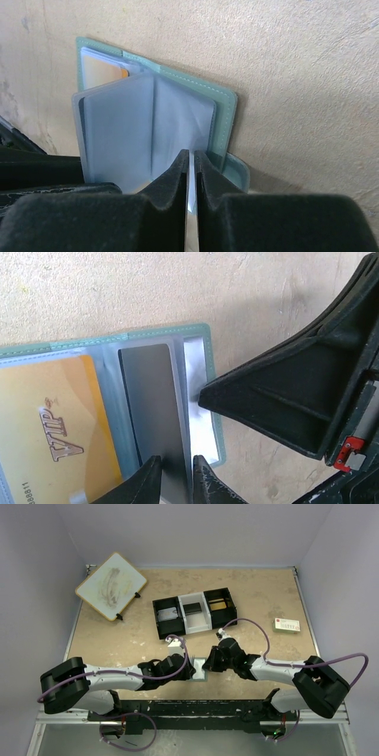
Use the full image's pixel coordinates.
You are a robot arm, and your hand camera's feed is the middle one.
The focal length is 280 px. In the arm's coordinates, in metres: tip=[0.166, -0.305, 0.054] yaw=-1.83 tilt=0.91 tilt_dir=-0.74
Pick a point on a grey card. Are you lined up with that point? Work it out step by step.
Grey card: pixel (147, 398)
Going straight down, the gripper lands at: (176, 461)
Offset right in the image: about -0.013 m
Offset up in the image: about 0.033 m
Image right, in the arm's axes = (cos(yaw), sin(yaw)) = (cos(-1.83), sin(-1.83)) = (-0.256, -0.967)
Image up, in the arm's axes = (-sin(yaw), cos(yaw)) = (0.967, -0.256)
Move = offset right * image right + offset up * image up = -0.013 * (-0.256, -0.967) + 0.033 * (0.967, -0.256) = (0.035, 0.004) m
Target = tip + move = (0.166, -0.305) + (0.035, 0.004) = (0.201, -0.301) m
Length of the move = sqrt(0.035^2 + 0.004^2) = 0.035 m
Lined up (within 0.02 m)? 0.035 >= 0.02, so no
